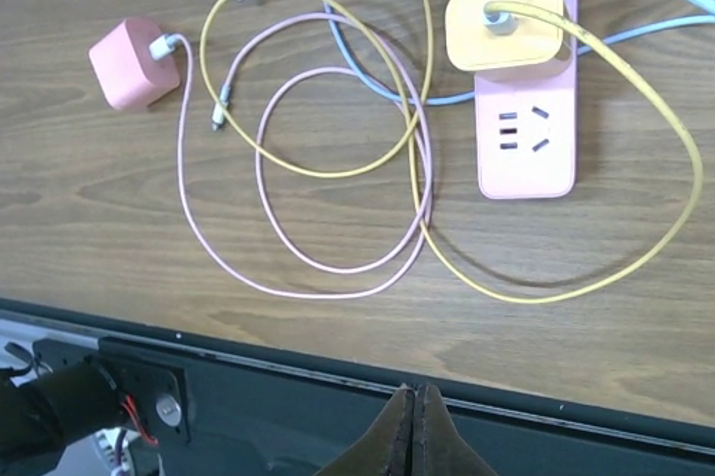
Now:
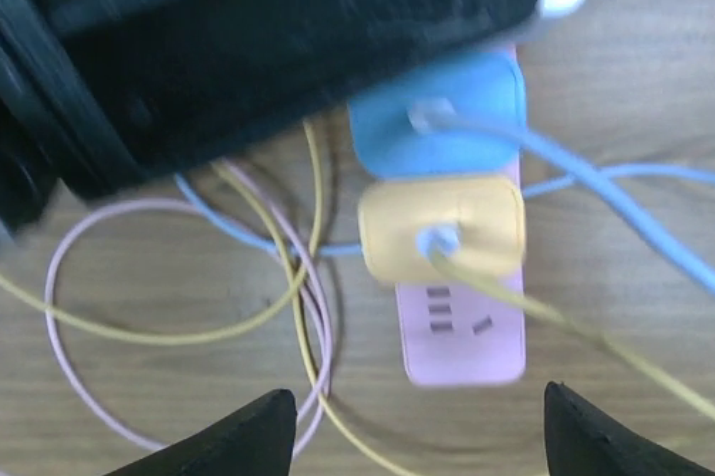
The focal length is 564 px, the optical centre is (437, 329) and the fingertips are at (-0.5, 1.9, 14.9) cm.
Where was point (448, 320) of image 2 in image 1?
[514, 141]
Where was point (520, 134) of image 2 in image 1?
out of view
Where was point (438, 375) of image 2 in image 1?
[504, 189]
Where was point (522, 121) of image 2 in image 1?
out of view
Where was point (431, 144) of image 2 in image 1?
out of view
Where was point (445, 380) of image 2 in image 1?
[509, 193]
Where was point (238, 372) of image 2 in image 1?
[369, 204]
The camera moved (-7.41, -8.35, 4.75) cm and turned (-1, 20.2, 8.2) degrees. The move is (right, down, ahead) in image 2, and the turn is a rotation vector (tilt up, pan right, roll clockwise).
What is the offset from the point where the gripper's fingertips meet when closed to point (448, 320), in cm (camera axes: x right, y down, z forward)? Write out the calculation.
Match in image 1: (514, 141)
Lens distortion: small
With the camera's turn undone = (514, 141) rotated by (1, -20.2, -8.2) degrees = (284, 131)
Disparity in y = 131 - 320 = -189 px
Pixels from centre = 131 - 329 = -198 px
Depth = (focal length * move down - pixels from centre * move ahead) / disparity = (564 * (-8.35) - (-198) * 4.75) / (-189) = (-4709.4 - (-940.5)) / (-189) = -3768.9 / (-189) = 19.9 cm
Right of the camera = (x - centre x) * depth / focal length = (448 - 437) * 19.9 / 564 = 0.4 cm
Down from the camera = (y - centre y) * depth / focal length = (320 - 329) * 19.9 / 564 = -0.3 cm
Offset = (right, down, depth) - fingertips = (0.4, -0.3, 19.9) - (-0.5, 1.9, 14.9) = (0.9, -2.2, 5.0) cm
Would closing now pinch that exact spot? no
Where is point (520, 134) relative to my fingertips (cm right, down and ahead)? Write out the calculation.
Match in image 1: out of view, so can't triangulate
Depth by eye ~ 13.2 cm
Right of the camera = (x - centre x) * depth / focal length = (520 - 437) * 13.2 / 564 = 1.9 cm
Down from the camera = (y - centre y) * depth / focal length = (134 - 329) * 13.2 / 564 = -4.6 cm
Offset = (right, down, depth) - fingertips = (1.9, -4.6, 13.2) - (-0.5, 1.9, 14.9) = (2.4, -6.5, -1.7) cm
Would closing now pinch that exact spot? no
